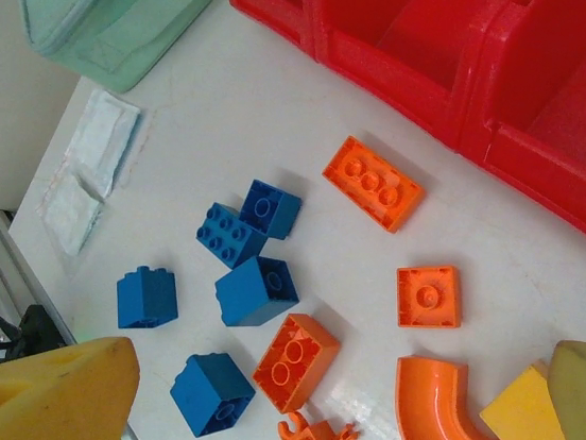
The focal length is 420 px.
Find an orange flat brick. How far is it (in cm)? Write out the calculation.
Location: (372, 183)
Opposite edges: (358, 205), (388, 163)
Size in pixels = √((388 - 358)² + (205 - 163)²) = 52 px
True size ≈ 3.2 cm
Distance = focal length × true size / size in pixels = 420 × 3.2 / 52 = 25.8 cm
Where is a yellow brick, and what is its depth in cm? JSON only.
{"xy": [520, 412], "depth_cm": 17.0}
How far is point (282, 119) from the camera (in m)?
0.32
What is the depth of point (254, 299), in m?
0.26
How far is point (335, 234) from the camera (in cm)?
27.3
